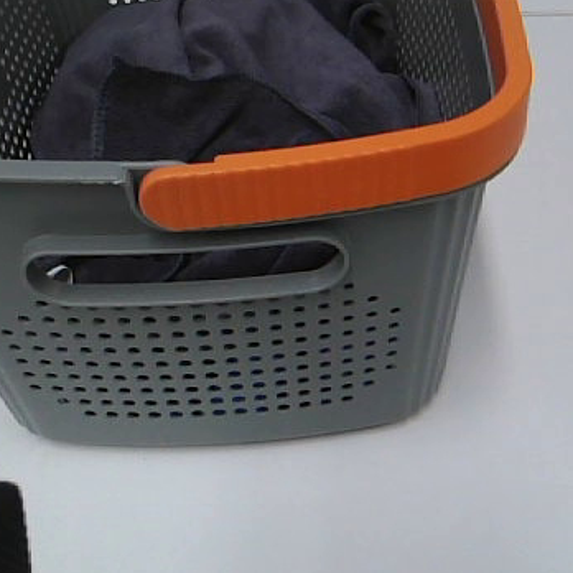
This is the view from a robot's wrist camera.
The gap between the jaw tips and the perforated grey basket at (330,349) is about 236 mm.
